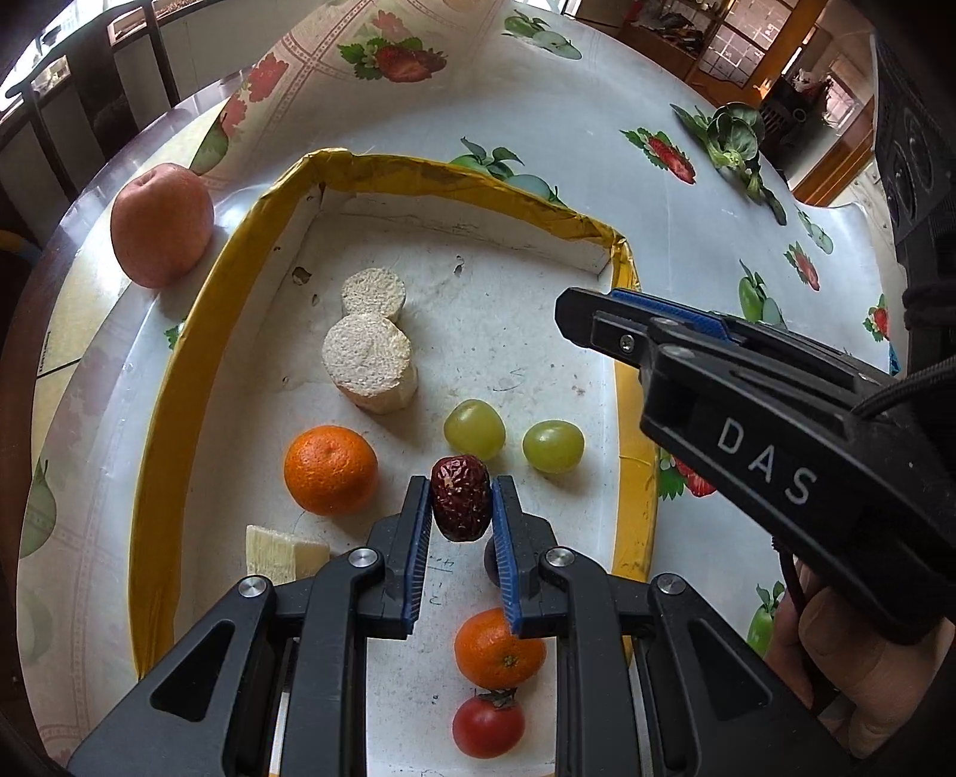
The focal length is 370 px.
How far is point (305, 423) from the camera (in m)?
0.15
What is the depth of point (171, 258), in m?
0.15
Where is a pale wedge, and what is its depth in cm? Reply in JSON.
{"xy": [281, 553], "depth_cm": 10.7}
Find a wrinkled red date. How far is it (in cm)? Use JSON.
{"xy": [460, 498], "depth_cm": 11.2}
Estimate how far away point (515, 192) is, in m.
0.18
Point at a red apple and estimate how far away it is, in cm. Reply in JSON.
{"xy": [162, 226], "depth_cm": 13.1}
